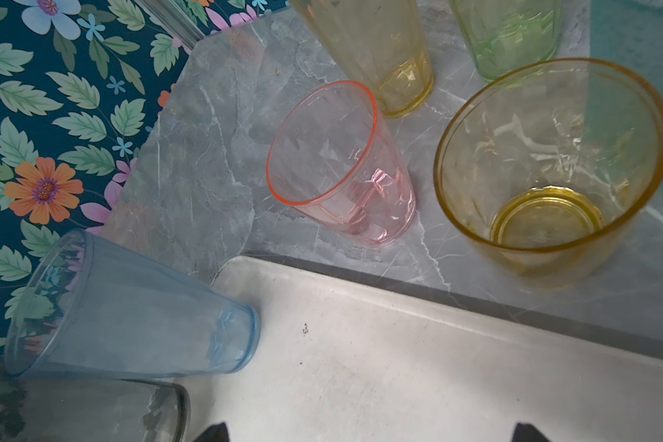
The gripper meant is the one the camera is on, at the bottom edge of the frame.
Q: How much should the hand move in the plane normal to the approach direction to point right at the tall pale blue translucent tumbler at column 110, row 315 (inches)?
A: The in-plane displacement from the gripper axis to the tall pale blue translucent tumbler at column 110, row 315 amounts to 5.7 inches to the left and 1.0 inches down.
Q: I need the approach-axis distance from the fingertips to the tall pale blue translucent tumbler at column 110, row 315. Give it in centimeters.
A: The approach depth from the fingertips to the tall pale blue translucent tumbler at column 110, row 315 is about 9.2 centimeters.
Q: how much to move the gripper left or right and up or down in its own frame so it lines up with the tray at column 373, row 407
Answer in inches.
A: To center the tray at column 373, row 407 on the tool axis, the gripper moves 0.3 inches to the right and 3.8 inches down.
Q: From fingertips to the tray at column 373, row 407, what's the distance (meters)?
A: Measured at the fingertips, my distance to the tray at column 373, row 407 is 0.131 meters.
